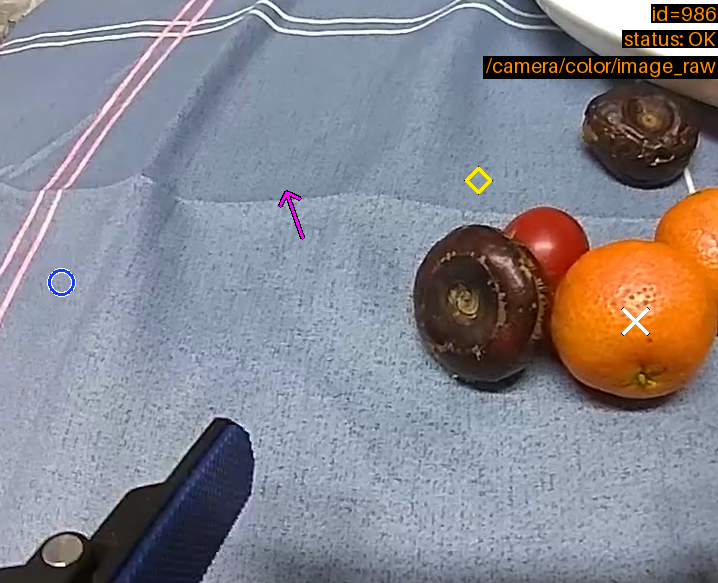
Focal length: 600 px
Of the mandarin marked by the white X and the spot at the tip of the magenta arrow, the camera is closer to the mandarin marked by the white X.
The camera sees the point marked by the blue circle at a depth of twenty-two centimetres.
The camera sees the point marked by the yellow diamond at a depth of twenty-two centimetres.
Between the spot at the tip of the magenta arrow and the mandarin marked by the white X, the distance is fourteen centimetres.
